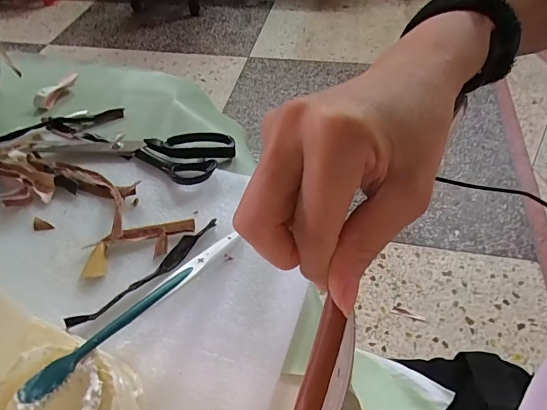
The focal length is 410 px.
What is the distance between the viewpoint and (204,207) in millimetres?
373

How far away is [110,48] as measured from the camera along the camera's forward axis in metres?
2.065

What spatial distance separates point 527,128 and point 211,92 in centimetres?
124.5

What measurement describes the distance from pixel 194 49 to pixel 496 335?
5.708 feet

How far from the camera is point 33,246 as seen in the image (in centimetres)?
35.0

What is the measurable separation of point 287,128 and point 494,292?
1.119m

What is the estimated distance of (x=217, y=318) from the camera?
0.978 ft

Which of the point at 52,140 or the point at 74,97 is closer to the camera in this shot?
the point at 52,140

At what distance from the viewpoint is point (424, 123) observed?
0.162 metres

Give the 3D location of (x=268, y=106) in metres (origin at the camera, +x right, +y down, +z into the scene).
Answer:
(-0.022, -0.406, 1.688)

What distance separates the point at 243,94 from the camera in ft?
5.672

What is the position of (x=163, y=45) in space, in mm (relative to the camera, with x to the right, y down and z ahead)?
(-547, -800, 2039)

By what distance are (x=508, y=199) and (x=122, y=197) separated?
1.245 m

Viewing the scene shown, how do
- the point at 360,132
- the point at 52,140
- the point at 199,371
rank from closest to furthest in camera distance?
1. the point at 360,132
2. the point at 199,371
3. the point at 52,140

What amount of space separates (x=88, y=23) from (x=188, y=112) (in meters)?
2.134

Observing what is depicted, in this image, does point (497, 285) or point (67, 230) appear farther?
point (497, 285)

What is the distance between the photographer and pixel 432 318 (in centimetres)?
104.9

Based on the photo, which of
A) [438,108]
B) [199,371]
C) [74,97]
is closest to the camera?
[438,108]

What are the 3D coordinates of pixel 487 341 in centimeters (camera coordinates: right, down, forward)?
(52.1, 33.3, 99.5)

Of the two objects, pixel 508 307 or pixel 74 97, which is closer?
pixel 74 97

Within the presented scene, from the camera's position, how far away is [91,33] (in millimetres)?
2127

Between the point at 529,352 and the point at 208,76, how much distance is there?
1.547 meters

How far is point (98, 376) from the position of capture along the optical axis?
0.772ft
